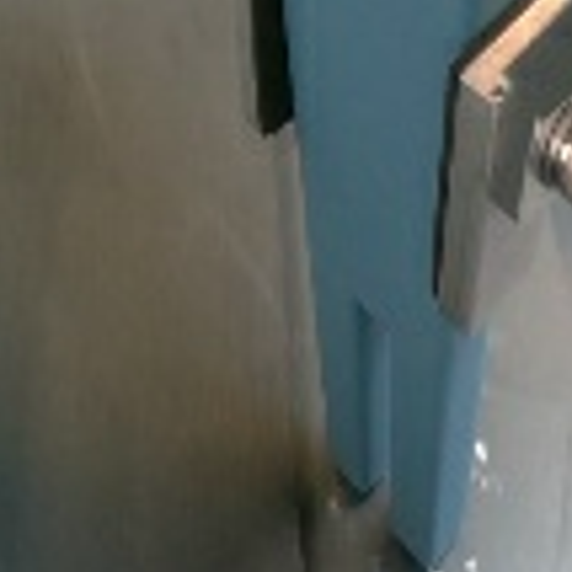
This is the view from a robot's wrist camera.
In this photo, of the point at (248, 334) and the point at (371, 13), the one closer to the camera is the point at (371, 13).
The camera sees the point at (13, 173) at a depth of 8.1 inches.
The camera is separated from the point at (291, 355) by 10.2 inches.
The estimated depth of the point at (467, 98) from the camera is 4.2 inches.
The image puts the point at (558, 521) at a depth of 9.1 inches.
The distance from the camera to the point at (259, 355) comes out to 9.5 inches.
The 3D distance between the point at (467, 98) and the point at (371, 13) comes to 0.9 inches.
